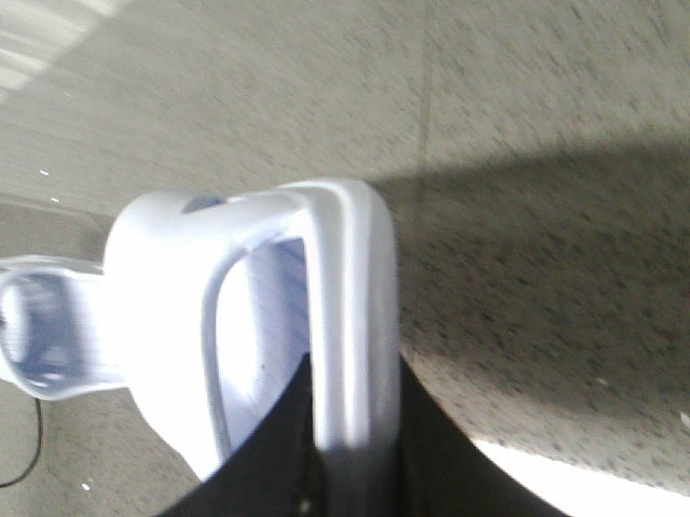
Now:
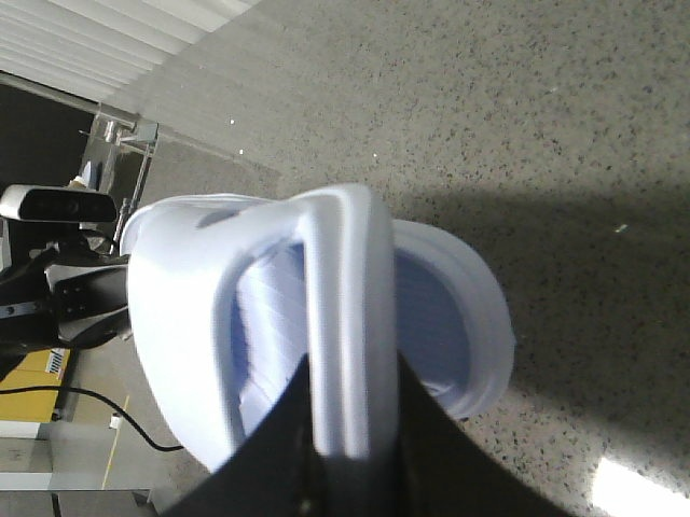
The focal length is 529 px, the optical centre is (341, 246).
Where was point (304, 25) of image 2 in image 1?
[98, 79]
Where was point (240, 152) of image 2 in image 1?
[54, 200]
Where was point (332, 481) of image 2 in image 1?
on the gripper
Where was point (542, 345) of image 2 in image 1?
hidden
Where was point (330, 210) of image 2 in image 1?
moved
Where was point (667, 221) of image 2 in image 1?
hidden
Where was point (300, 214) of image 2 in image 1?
moved
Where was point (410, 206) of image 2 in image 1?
hidden
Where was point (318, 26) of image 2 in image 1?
[109, 79]
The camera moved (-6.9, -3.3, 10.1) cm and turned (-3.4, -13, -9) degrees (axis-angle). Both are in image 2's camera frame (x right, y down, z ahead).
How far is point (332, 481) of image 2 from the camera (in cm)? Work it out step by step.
In image 1: it moves with the camera, so can't triangulate
Depth by eye ≈ 6.8 cm
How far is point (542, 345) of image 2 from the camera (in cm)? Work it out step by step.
In image 1: hidden, so can't triangulate
Depth by eye ≈ 26.8 cm
